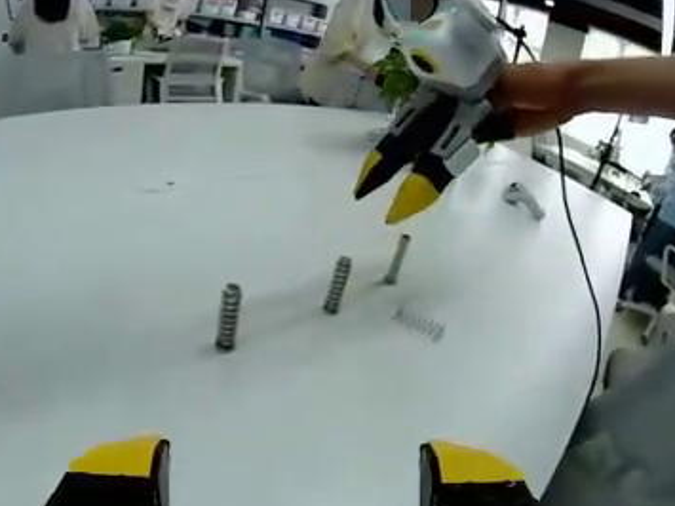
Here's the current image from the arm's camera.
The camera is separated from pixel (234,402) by 10.3 inches.
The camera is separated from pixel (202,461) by 8.4 inches.
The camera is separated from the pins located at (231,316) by 11.2 inches.
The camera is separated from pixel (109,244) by 15.1 inches.
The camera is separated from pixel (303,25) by 205.0 inches.
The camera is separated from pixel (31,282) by 11.7 inches.
